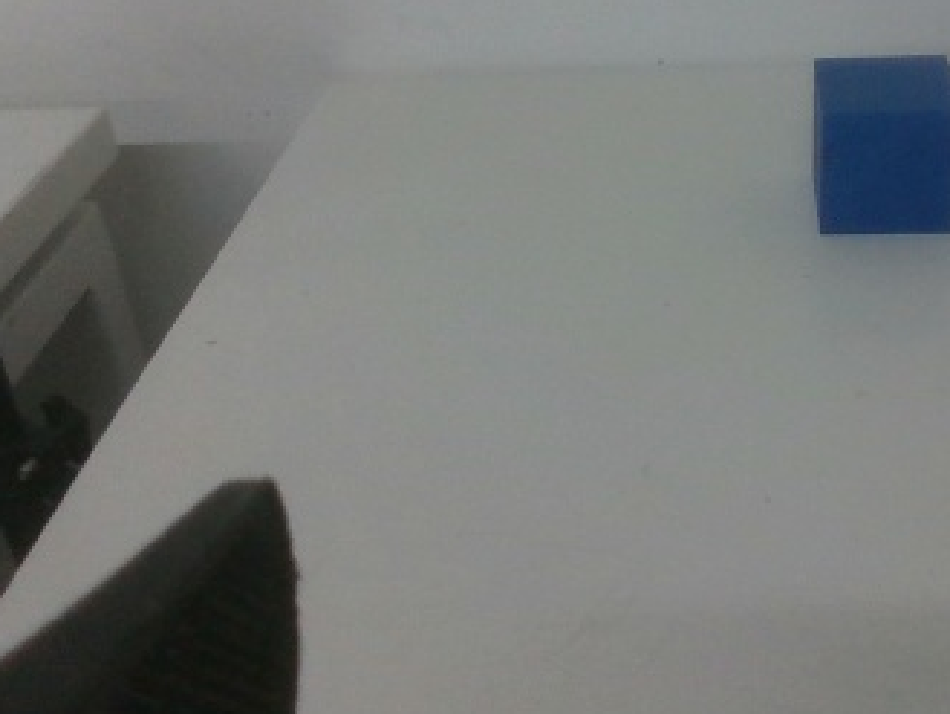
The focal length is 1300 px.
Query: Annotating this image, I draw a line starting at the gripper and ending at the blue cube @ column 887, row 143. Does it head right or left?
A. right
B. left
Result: A
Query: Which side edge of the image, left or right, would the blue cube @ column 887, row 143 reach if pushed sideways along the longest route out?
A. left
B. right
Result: A
